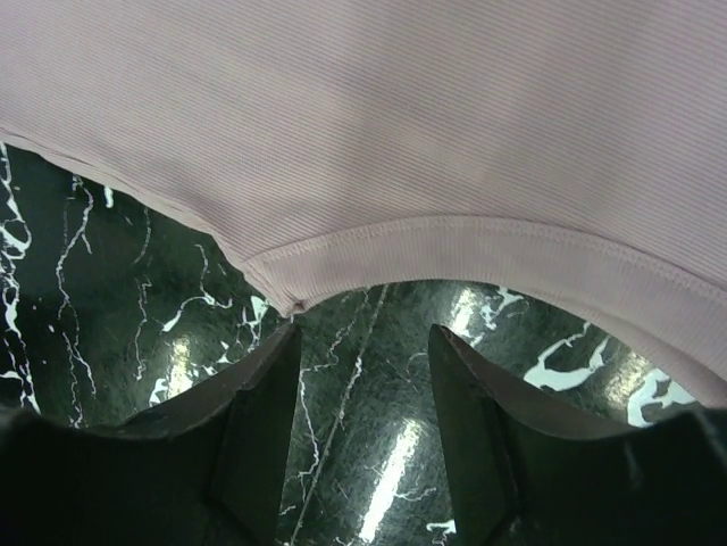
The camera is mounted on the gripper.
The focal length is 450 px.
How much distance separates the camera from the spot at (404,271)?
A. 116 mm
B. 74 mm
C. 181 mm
C
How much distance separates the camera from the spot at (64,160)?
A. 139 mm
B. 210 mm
B
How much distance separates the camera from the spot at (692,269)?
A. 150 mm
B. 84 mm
A
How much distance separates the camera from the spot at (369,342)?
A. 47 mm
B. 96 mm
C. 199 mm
C
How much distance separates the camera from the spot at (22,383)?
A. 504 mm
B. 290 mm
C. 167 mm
B
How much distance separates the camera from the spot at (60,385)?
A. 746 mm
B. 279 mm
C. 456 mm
B
